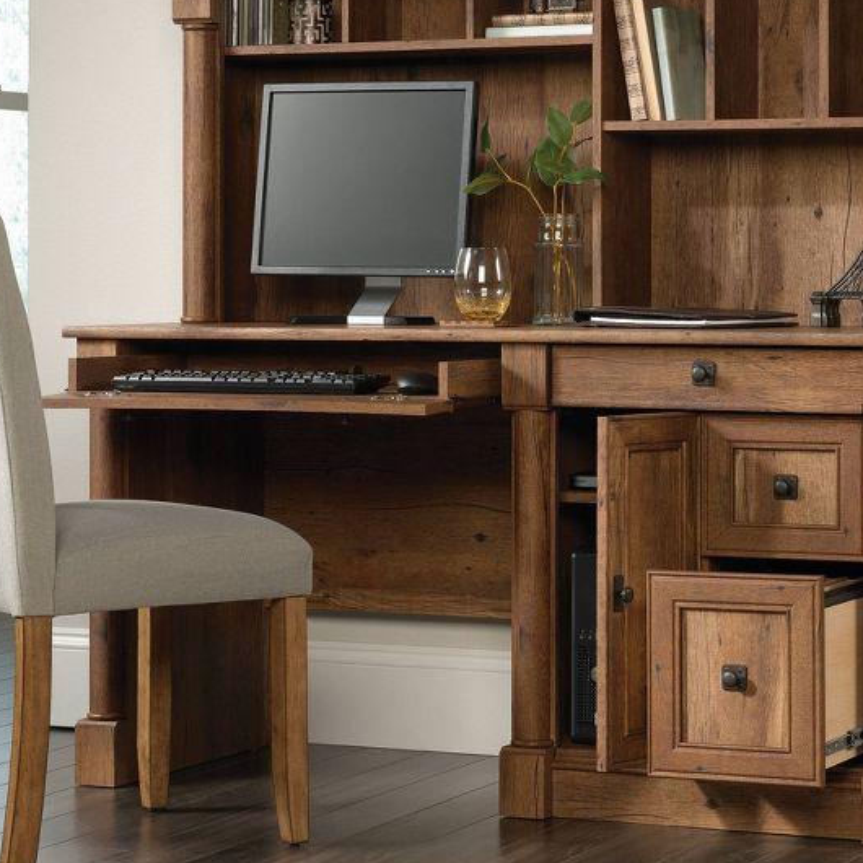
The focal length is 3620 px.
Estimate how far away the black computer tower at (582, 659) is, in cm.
599.9
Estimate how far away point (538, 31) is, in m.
6.529
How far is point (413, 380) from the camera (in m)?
5.860
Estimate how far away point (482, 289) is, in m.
6.317
